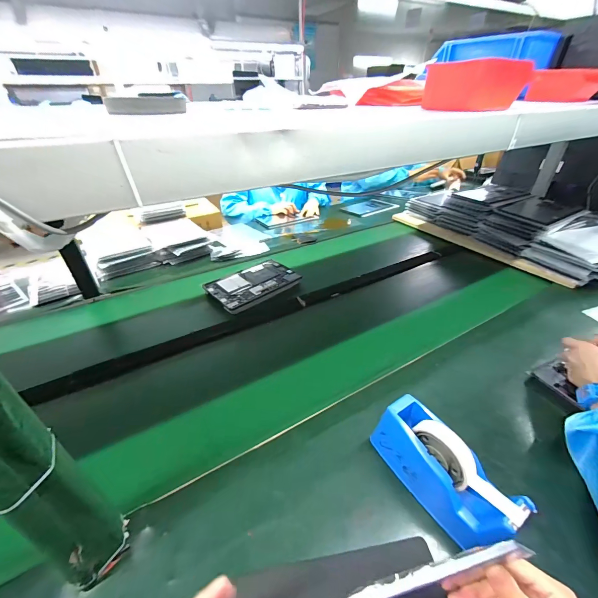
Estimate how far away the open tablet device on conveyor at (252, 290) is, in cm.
89.8
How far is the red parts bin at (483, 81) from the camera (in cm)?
51.8
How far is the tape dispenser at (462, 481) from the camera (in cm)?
42.2
